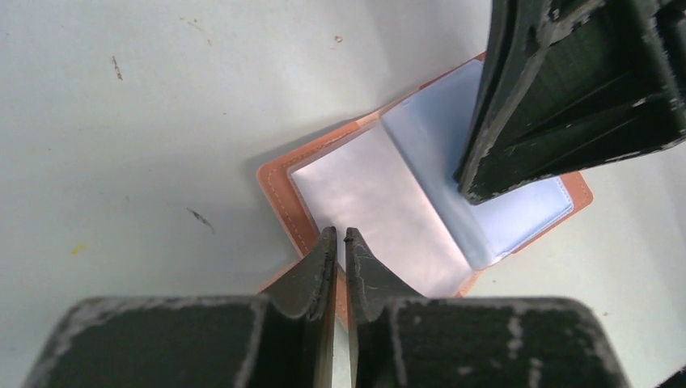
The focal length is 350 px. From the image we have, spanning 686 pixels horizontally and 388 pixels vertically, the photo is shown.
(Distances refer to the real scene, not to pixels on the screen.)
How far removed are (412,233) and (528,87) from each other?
3.30 inches

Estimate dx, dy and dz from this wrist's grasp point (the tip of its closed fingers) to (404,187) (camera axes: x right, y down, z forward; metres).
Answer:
(0.032, -0.021, 0.027)

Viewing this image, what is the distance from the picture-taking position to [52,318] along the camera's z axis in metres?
0.122

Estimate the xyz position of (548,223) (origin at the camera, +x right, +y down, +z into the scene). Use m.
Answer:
(0.112, 0.016, 0.191)

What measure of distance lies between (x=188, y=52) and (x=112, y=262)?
0.095m

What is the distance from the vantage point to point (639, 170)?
0.864 feet

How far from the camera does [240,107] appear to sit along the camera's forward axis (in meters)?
0.160

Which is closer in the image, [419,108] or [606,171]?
[419,108]

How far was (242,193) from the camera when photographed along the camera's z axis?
0.503 ft

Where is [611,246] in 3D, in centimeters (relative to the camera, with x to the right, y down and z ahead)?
(18.3, 3.5, 23.5)

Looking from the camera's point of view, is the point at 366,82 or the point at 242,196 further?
the point at 366,82

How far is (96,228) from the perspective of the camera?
13.2cm

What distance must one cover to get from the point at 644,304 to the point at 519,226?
0.136 metres

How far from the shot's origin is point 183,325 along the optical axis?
0.105ft

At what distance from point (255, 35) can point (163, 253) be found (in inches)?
4.33

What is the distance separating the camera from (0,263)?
0.120m

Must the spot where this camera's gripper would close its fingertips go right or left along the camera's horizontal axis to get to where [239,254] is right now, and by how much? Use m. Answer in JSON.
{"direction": "left", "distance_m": 0.043}

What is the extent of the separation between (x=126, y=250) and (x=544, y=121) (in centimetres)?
16.8

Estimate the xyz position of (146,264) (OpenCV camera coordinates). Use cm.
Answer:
(-7.8, 2.7, 13.6)

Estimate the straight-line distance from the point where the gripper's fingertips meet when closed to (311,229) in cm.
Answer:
1.6

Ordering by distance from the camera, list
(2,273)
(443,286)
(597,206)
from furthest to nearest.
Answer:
(597,206)
(443,286)
(2,273)

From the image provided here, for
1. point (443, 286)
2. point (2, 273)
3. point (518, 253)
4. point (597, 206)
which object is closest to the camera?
point (2, 273)

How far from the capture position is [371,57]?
0.628ft

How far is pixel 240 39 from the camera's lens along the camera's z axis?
0.545 feet

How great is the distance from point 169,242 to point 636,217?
304 millimetres

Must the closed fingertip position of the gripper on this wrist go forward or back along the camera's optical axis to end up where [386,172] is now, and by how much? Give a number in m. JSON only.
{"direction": "forward", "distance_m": 0.026}

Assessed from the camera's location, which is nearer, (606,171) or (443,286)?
(443,286)
